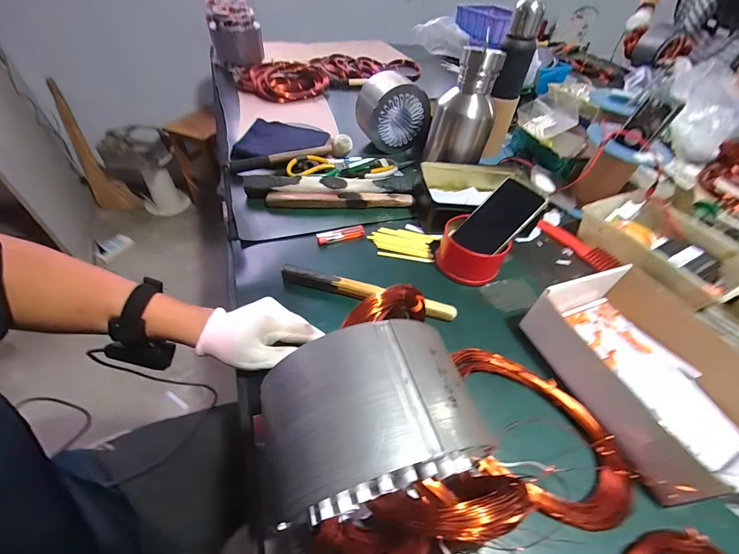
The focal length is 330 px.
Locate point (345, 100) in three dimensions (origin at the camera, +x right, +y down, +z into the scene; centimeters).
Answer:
(-8.0, -59.3, 109.6)

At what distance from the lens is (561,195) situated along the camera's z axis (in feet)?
2.344

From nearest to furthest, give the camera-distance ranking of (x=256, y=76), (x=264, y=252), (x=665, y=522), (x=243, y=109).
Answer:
1. (x=665, y=522)
2. (x=264, y=252)
3. (x=243, y=109)
4. (x=256, y=76)

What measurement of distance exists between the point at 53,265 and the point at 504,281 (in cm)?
60.0

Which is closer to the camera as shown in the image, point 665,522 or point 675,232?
point 665,522

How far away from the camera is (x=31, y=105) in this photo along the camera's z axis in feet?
4.626

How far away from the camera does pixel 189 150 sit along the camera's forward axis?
5.346 ft

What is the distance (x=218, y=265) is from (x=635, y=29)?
7.187 ft

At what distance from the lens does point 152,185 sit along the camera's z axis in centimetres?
188.5

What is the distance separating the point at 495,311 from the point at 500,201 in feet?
0.593

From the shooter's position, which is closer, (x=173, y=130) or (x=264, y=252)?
(x=264, y=252)

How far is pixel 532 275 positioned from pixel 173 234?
5.789 ft

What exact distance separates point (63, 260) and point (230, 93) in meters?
0.845

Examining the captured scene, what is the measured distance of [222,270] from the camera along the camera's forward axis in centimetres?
156.0

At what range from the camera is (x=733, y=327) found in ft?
1.693

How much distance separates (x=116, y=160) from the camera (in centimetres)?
159.3

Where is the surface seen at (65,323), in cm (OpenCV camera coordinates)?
(-32.6, 4.9, 34.8)

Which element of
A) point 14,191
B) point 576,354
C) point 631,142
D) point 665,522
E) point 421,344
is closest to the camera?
point 421,344

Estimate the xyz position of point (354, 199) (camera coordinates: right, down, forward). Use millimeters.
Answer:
(-29, -151, 635)

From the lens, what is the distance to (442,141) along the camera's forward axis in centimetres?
69.8

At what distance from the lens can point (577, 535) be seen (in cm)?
31.8

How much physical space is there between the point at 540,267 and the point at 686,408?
10.64 inches

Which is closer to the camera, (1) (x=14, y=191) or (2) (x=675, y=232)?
(2) (x=675, y=232)
